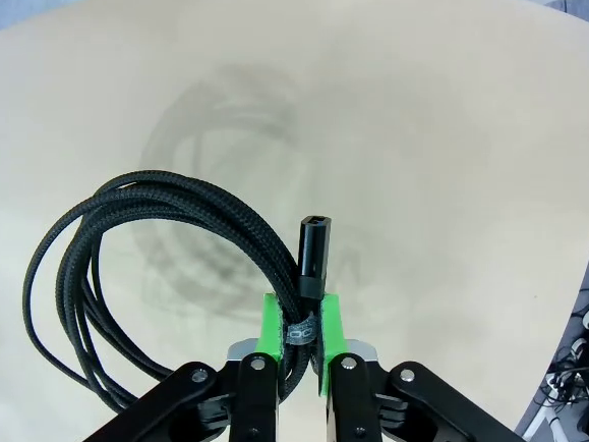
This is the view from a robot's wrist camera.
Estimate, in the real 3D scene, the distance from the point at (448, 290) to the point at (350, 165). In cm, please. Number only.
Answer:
9.8
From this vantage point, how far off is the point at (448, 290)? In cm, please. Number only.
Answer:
20.9
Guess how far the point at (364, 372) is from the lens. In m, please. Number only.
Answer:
0.096
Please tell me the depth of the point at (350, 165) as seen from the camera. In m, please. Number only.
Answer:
0.193
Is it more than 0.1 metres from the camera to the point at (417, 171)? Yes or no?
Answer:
yes
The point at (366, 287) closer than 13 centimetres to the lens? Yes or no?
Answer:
no
